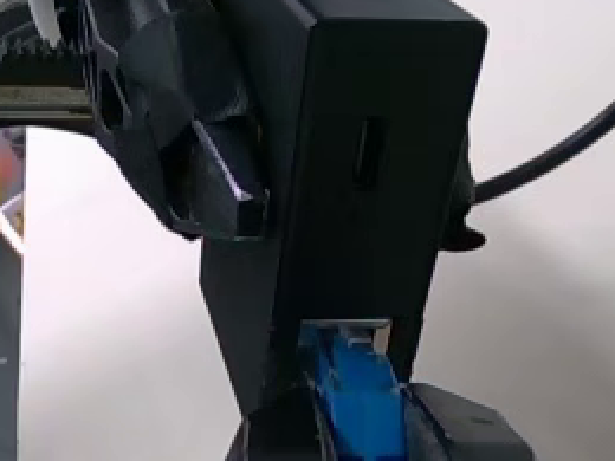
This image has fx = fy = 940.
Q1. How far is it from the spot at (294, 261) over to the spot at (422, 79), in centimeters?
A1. Straight line: 2.3 centimeters.

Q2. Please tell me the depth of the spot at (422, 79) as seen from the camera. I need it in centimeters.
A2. Approximately 9.8 centimeters.

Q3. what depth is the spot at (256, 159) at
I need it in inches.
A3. Its depth is about 4.2 inches.

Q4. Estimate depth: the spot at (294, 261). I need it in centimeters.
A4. Estimated at 10.1 centimeters.

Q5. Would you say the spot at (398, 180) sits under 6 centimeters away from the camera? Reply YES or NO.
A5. NO

